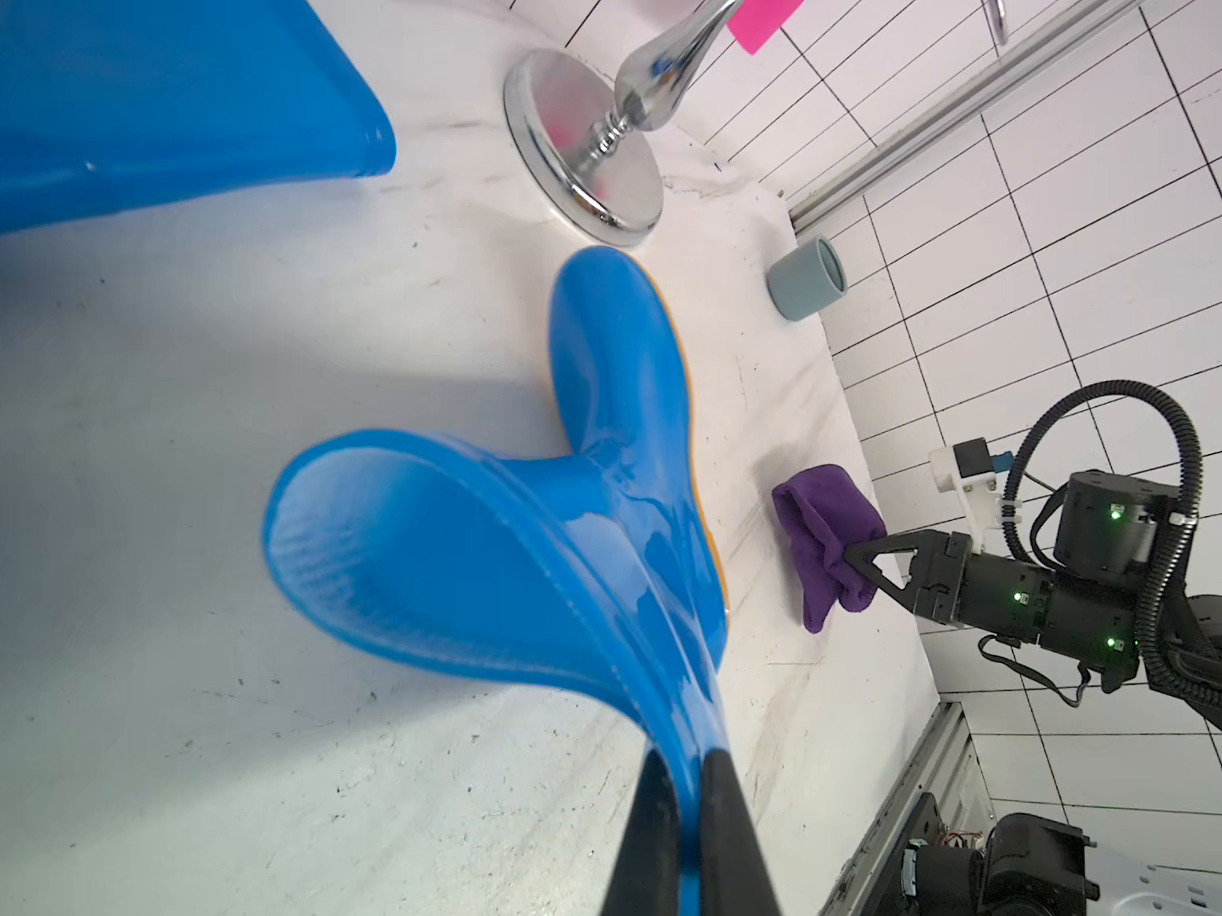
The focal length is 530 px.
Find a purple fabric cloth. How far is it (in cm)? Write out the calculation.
Pixel: (830, 515)
Endpoints: (793, 555), (887, 531)
Apparent span = sqrt((887 - 793)**2 + (555 - 531)**2) = 97 px
Real span ~ 8.5 cm
Distance from the camera = focal length * real span / apparent span = 530 * 8.5 / 97 = 46.4 cm
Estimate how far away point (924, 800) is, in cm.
56.7
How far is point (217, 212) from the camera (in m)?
0.228
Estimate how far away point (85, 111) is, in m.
0.175
